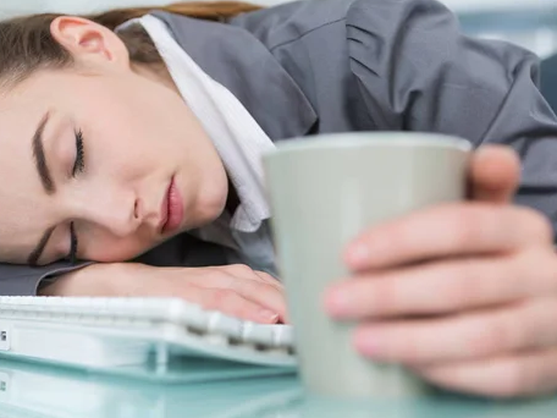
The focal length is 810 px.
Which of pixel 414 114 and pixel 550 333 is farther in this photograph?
pixel 414 114

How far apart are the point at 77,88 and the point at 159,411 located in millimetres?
495

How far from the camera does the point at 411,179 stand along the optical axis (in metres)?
0.34

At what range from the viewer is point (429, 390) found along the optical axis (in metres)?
0.37

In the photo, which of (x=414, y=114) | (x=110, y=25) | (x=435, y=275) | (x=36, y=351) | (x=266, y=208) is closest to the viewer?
(x=435, y=275)

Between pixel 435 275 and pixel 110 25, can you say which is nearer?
pixel 435 275

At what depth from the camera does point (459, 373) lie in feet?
1.17

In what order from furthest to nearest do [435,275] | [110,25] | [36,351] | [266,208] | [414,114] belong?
[110,25] → [266,208] → [414,114] → [36,351] → [435,275]

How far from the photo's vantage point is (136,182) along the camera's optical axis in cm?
81

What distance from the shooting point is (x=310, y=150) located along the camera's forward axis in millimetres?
341

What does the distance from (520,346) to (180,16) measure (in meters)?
0.75

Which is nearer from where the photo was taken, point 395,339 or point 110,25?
point 395,339

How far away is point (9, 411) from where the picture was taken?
17.6 inches

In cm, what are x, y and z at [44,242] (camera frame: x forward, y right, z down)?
(83, -24, 3)

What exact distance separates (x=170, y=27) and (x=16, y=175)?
31 centimetres

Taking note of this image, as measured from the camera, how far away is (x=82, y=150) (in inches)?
31.0

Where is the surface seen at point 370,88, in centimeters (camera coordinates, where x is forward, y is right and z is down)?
(81, 9, -12)

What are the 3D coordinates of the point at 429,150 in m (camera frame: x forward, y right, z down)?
(0.34, 0.06, -0.02)

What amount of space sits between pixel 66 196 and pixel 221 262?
293 mm

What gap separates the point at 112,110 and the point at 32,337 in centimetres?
30

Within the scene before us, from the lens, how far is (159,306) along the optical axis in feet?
1.48

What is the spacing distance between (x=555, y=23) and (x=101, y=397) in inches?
75.9

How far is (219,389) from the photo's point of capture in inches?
18.9
